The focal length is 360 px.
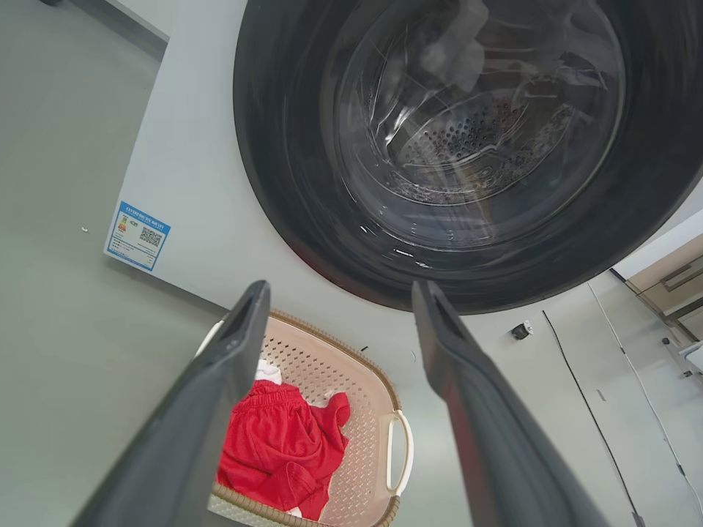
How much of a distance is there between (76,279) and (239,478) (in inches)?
14.40

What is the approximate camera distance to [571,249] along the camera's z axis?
0.444 m

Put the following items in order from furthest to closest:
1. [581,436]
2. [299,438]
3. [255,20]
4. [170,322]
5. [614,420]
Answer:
[614,420] > [581,436] > [170,322] > [299,438] > [255,20]

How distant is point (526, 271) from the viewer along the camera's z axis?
18.49 inches

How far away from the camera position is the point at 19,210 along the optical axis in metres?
0.503

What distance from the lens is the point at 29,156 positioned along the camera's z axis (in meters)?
0.571

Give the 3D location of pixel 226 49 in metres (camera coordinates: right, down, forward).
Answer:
(-0.122, -0.209, 0.346)

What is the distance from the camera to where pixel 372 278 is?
0.465 meters

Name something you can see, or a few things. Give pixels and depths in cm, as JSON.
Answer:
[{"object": "blue sticker", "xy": [136, 236], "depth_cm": 49.5}, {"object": "laundry basket", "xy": [370, 410], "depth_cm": 53.2}, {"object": "red garment", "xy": [275, 447], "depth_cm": 44.7}]

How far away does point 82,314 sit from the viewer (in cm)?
47.2

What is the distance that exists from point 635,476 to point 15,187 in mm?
1918

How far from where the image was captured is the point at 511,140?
0.423 meters

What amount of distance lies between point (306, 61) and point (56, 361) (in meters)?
0.460

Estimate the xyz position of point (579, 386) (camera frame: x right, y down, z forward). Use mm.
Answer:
(933, 502, 1429)

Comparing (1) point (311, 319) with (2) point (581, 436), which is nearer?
(1) point (311, 319)

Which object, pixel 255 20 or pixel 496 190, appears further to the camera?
pixel 496 190

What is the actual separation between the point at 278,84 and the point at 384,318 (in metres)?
0.365

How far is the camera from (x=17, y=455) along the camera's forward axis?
0.338 metres
